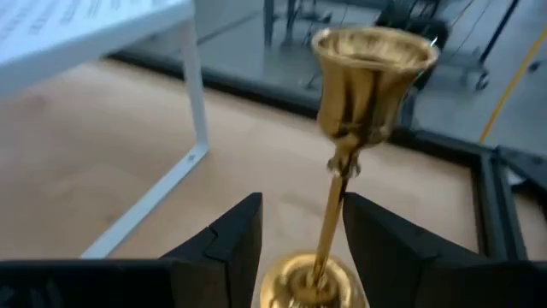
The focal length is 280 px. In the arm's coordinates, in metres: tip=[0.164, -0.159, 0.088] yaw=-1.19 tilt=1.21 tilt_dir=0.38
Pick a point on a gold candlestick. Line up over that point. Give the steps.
Gold candlestick: pixel (369, 72)
Where the gripper would land: (290, 290)
Offset right in the image ≈ 0.013 m
Offset up in the image ≈ -0.002 m
Image right, in the arm's axes = (cos(yaw), sin(yaw)) = (cos(-1.19), sin(-1.19)) = (0.372, -0.928)
Image up, in the arm's axes = (-sin(yaw), cos(yaw)) = (0.928, 0.372)
Move = offset right × image right + offset up × image up = 0.013 × (0.372, -0.928) + (-0.002) × (0.928, 0.372) = (0.003, -0.013) m
Goal = tip + move = (0.164, -0.159) + (0.003, -0.013) = (0.167, -0.172) m
Length of the move = √(0.003² + (-0.013)²) = 0.013 m
Lined up already (within 0.02 m)? 0.013 < 0.02, so yes
